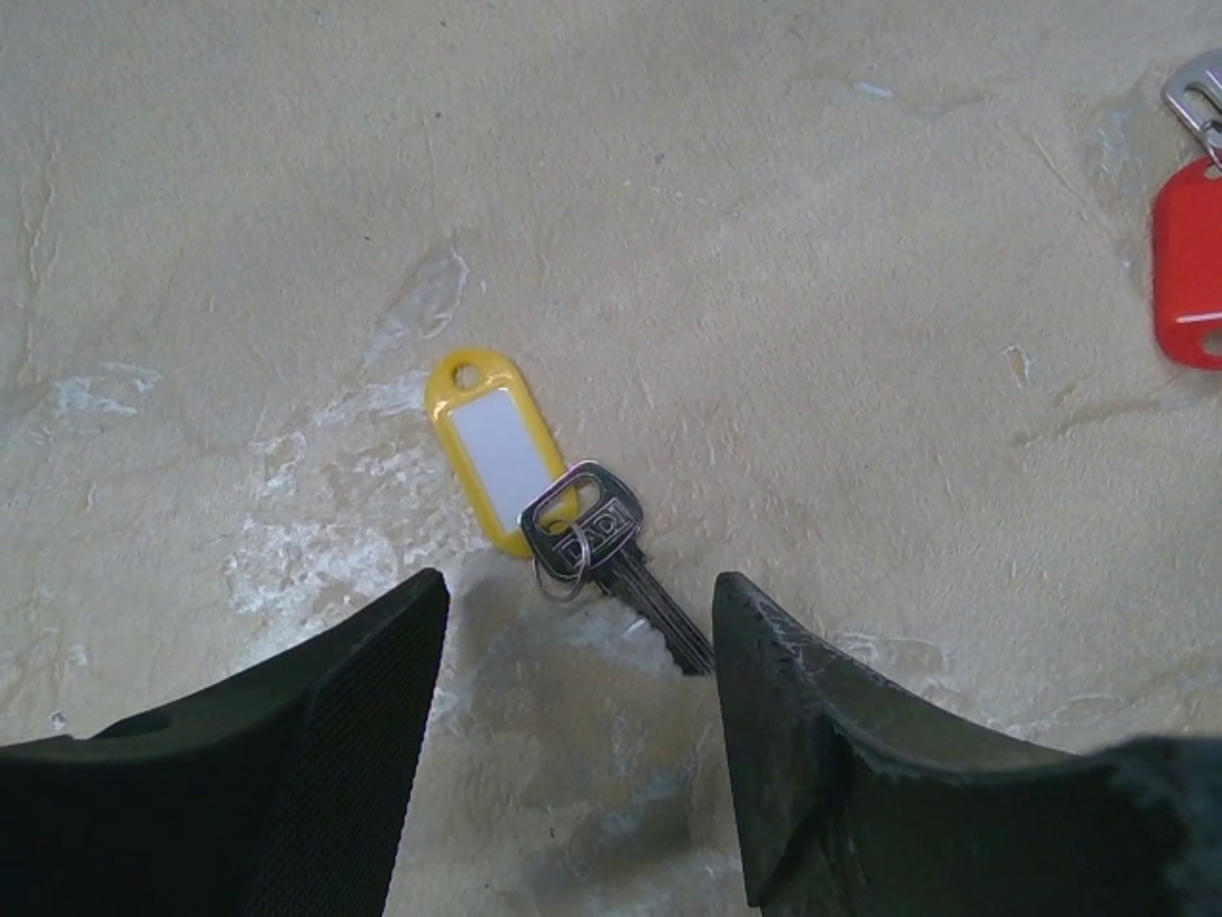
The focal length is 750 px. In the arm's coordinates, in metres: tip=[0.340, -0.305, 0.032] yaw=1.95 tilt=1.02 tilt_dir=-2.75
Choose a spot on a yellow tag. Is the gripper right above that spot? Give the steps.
Yellow tag: pixel (491, 451)
Spot straight below the gripper: (583, 591)
Gap right in the picture ≈ -0.020 m
Gap up in the picture ≈ 0.030 m
Picture right, in the arm's axes = (cos(yaw), sin(yaw)) = (cos(1.95), sin(1.95)) = (-0.370, 0.929)
Picture up, in the arm's axes = (-sin(yaw), cos(yaw)) = (-0.929, -0.370)
Move = gap right × picture right + gap up × picture up = -0.020 × (-0.370, 0.929) + 0.030 × (-0.929, -0.370) = (-0.020, -0.030) m
Target = tip + move = (0.340, -0.305) + (-0.020, -0.030) = (0.320, -0.335) m
Length of the move = √((-0.020)² + (-0.030)²) = 0.036 m
Lined up (within 0.02 m)? 0.036 ≥ 0.02, so no
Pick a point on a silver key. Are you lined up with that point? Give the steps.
Silver key: pixel (615, 556)
Spot straight below the gripper: (583, 591)
Gap right in the picture ≈ 0.007 m
Gap up in the picture ≈ 0.007 m
Picture right, in the arm's axes = (cos(yaw), sin(yaw)) = (cos(1.95), sin(1.95)) = (-0.370, 0.929)
Picture up, in the arm's axes = (-sin(yaw), cos(yaw)) = (-0.929, -0.370)
Move = gap right × picture right + gap up × picture up = 0.007 × (-0.370, 0.929) + 0.007 × (-0.929, -0.370) = (-0.009, 0.004) m
Target = tip + move = (0.340, -0.305) + (-0.009, 0.004) = (0.331, -0.301) m
Length of the move = √((-0.009)² + 0.004²) = 0.010 m
Lined up (within 0.02 m)? 0.010 < 0.02, so yes
